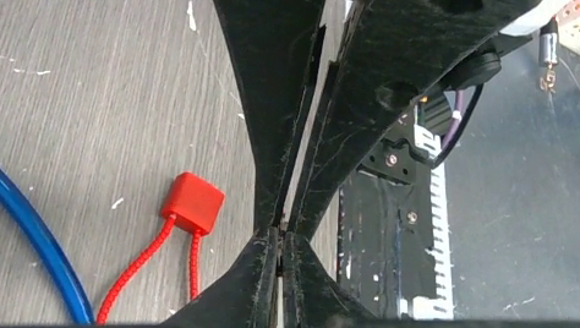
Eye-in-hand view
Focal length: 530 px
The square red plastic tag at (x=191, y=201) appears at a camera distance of 34.3 cm.
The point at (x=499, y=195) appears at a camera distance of 57.4 cm.
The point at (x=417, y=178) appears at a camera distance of 50.4 cm.
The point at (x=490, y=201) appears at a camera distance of 56.0 cm.
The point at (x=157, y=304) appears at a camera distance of 32.6 cm.
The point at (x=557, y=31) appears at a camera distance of 73.4 cm.
